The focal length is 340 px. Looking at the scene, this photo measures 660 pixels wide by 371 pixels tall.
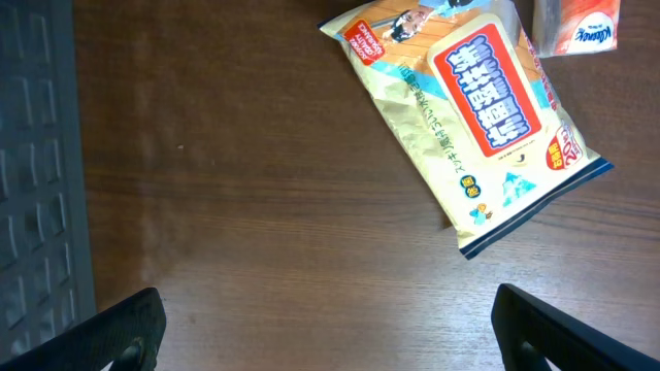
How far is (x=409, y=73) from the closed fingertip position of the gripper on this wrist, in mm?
197

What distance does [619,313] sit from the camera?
0.330 m

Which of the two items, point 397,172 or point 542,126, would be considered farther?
point 397,172

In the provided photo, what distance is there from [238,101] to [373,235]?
0.521ft

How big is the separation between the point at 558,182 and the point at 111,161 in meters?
0.356

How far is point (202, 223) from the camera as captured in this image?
284mm

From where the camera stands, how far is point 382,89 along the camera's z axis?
0.252m

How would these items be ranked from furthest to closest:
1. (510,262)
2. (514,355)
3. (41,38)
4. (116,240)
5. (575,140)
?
1. (510,262)
2. (116,240)
3. (575,140)
4. (41,38)
5. (514,355)

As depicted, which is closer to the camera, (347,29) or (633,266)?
(347,29)

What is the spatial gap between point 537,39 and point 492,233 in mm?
156

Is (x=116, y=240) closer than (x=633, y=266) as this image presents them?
Yes

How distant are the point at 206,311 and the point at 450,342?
235 millimetres

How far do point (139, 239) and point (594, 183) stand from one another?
40.2 cm

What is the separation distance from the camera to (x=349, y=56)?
237mm

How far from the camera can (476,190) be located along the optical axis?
25.9 centimetres

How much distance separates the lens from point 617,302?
12.87 inches

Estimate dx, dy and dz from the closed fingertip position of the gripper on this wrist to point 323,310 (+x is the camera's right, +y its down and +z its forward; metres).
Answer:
(-0.006, 0.082, 0.215)

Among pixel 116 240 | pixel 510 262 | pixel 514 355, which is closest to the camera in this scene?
pixel 514 355

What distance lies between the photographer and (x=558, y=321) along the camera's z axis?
72mm

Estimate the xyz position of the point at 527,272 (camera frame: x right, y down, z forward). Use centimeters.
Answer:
(18.5, 8.1, 31.3)

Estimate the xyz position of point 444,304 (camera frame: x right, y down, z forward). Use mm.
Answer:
(108, 112, 316)

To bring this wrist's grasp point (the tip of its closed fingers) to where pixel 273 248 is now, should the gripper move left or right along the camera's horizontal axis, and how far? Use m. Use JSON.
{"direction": "left", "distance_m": 0.049}

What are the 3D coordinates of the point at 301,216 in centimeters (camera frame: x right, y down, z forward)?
(-2.5, 2.6, 28.8)

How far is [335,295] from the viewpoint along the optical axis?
0.307 metres

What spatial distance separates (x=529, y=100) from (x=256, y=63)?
201 mm

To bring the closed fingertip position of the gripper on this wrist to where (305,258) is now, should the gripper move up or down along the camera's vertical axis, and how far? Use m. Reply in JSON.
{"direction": "down", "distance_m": 0.030}

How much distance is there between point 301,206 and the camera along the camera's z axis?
0.936 ft
